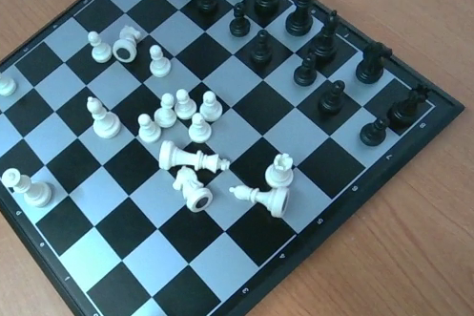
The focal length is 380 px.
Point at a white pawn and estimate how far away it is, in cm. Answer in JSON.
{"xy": [5, 84], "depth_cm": 29.2}
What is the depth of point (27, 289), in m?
0.270
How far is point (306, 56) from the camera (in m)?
0.247
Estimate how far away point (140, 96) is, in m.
0.280
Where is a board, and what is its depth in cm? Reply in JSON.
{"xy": [117, 240], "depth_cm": 25.2}
